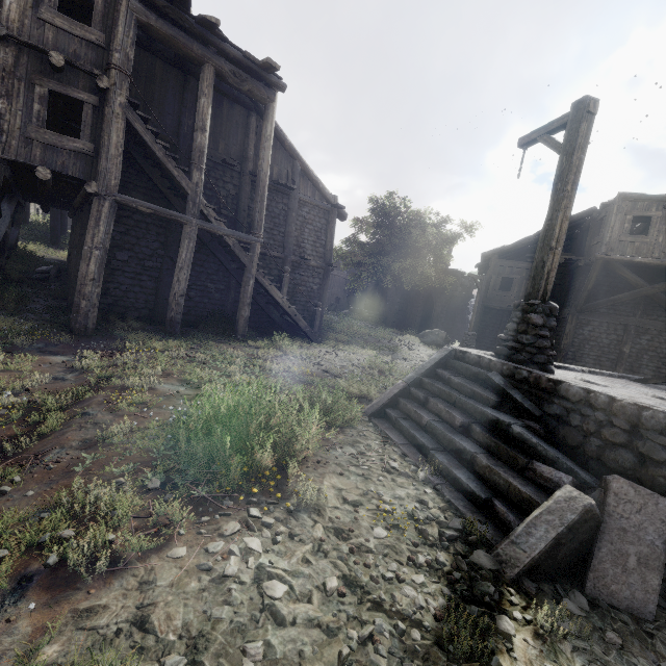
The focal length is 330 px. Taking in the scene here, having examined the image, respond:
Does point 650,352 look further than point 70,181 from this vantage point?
Yes

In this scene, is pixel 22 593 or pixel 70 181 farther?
pixel 70 181

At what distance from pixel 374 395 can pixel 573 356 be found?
1624cm

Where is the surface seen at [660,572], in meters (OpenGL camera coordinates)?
(2.83, -2.08, -2.88)

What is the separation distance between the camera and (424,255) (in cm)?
2731

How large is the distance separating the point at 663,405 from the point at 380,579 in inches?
189

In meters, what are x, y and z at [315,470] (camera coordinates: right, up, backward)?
(-0.21, -1.71, -4.14)

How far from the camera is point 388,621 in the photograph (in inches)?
91.3

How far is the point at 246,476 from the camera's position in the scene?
3744 millimetres

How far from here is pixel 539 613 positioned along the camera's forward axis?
252 cm

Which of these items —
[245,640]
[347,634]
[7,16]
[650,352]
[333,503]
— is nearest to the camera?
[245,640]

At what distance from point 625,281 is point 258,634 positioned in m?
22.5

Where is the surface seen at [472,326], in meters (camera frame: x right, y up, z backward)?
(8.77, 0.42, -20.86)

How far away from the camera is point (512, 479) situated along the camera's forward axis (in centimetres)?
381

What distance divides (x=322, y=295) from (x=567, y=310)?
46.0 ft

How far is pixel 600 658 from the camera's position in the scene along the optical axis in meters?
2.34

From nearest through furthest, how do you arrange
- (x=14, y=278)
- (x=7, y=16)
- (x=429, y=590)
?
(x=429, y=590)
(x=7, y=16)
(x=14, y=278)

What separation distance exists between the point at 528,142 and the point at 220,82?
11.4 meters

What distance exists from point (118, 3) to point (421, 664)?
1420cm

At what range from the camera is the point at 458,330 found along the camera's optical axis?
33.0 metres

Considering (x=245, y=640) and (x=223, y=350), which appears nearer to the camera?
(x=245, y=640)

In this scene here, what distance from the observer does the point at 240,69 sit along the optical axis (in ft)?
38.8

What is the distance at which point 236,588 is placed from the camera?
235 centimetres
